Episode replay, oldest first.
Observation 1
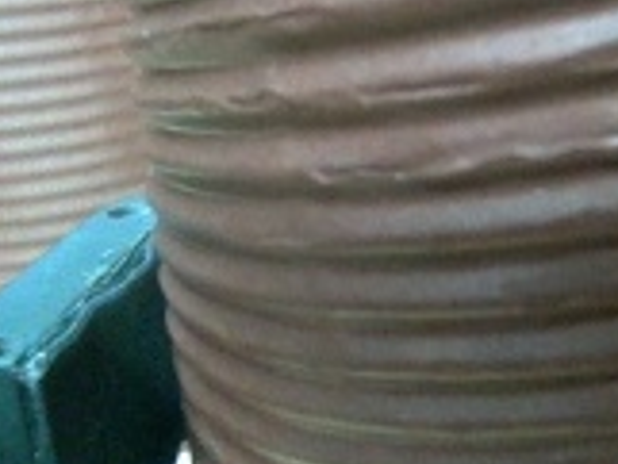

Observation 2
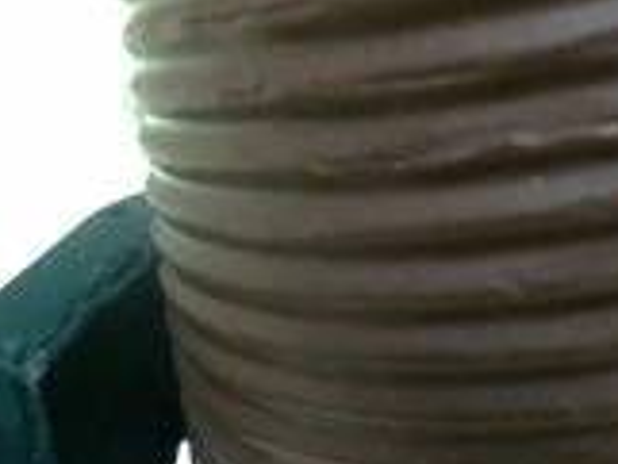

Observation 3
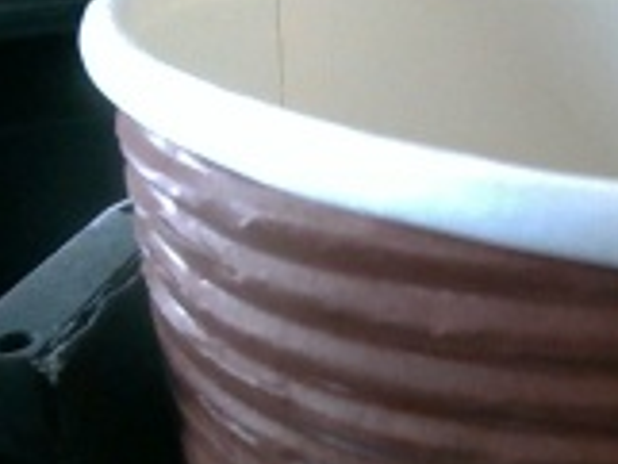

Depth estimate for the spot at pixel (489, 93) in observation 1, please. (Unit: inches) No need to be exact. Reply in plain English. Measured from the camera, the spot at pixel (489, 93) in observation 1 is 2 inches away.
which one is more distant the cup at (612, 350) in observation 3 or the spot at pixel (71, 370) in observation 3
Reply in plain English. Between the cup at (612, 350) in observation 3 and the spot at pixel (71, 370) in observation 3, the one lying at greater depth is the spot at pixel (71, 370) in observation 3.
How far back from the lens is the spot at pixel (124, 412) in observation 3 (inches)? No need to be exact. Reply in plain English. The z-distance from the camera to the spot at pixel (124, 412) in observation 3 is 3 inches.
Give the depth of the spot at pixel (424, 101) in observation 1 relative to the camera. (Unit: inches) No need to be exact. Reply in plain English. The depth of the spot at pixel (424, 101) in observation 1 is 2 inches.
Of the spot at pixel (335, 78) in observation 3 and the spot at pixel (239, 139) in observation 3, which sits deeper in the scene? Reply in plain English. Of the spot at pixel (335, 78) in observation 3 and the spot at pixel (239, 139) in observation 3, the more distant from the viewpoint is the spot at pixel (335, 78) in observation 3.
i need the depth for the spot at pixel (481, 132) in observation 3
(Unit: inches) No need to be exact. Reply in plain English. The camera's distance to the spot at pixel (481, 132) in observation 3 comes out to 5 inches.
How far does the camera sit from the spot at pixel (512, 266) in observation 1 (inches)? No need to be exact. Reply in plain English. Along the camera's viewing axis, the spot at pixel (512, 266) in observation 1 is 2 inches out.
